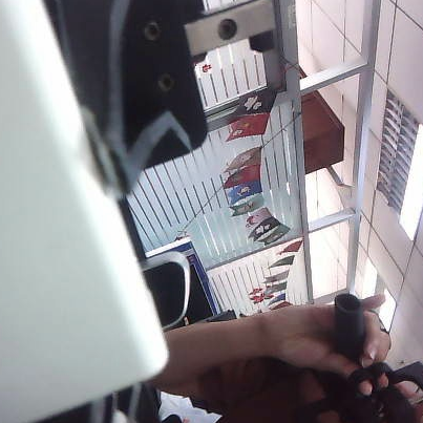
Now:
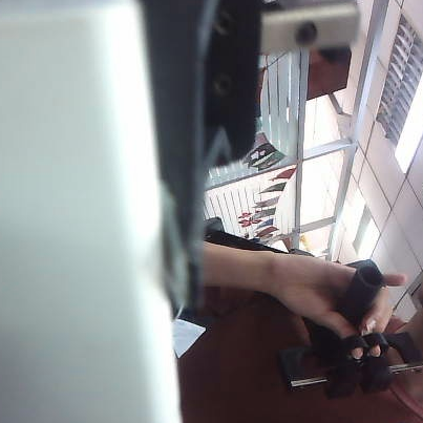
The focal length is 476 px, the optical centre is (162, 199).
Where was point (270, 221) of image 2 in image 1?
[282, 296]
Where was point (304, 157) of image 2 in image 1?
[310, 229]
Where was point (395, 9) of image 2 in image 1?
[381, 86]
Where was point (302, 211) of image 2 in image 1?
[314, 284]
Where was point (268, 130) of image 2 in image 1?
[270, 205]
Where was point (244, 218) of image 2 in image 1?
[255, 294]
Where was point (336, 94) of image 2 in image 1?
[334, 167]
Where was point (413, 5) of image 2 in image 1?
[397, 81]
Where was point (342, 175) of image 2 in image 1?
[350, 245]
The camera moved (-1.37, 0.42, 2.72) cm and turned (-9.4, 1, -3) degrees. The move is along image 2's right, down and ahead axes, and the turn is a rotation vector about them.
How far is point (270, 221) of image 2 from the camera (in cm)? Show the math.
Same point in image 1: (282, 296)
Lens distortion: small
Corrected for the turn = (282, 296) rotated by (9.4, -1, 3) degrees = (268, 222)
Shift in x = 268 − 270 = -2 px, too small to triangulate
Depth ≈ 344.6 cm
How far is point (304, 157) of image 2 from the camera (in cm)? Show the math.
Same point in image 1: (310, 229)
Lens distortion: small
Corrected for the turn = (310, 229) rotated by (9.4, -1, 3) degrees = (301, 158)
Shift in x = 301 − 304 = -3 px, too small to triangulate
Depth ≈ 299.1 cm
